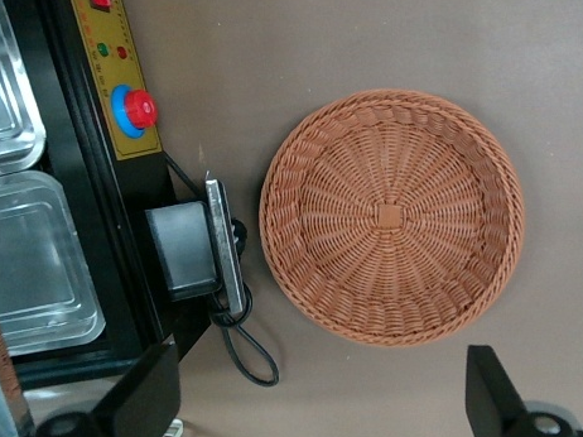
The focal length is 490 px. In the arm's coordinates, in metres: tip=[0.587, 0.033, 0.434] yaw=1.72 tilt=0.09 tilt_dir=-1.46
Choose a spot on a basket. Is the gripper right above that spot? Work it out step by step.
Basket: at (393, 217)
Going straight down, the gripper lands at: (382, 182)
Error right in the picture ≈ 0.012 m
Error up in the picture ≈ -0.042 m
Picture right, in the arm's axes = (cos(yaw), sin(yaw)) = (cos(1.72), sin(1.72)) = (-0.149, 0.989)
Picture up, in the arm's axes = (-sin(yaw), cos(yaw)) = (-0.989, -0.149)
Move = error right · picture right + error up · picture up = 0.012 · (-0.149, 0.989) + (-0.042) · (-0.989, -0.149) = (0.040, 0.018) m
Goal = tip + move = (0.587, 0.033) + (0.040, 0.018) = (0.627, 0.051) m
Distance to move = √(0.040² + 0.018²) = 0.044 m
Lined up (within 0.02 m)? 0.044 ≥ 0.02, so no
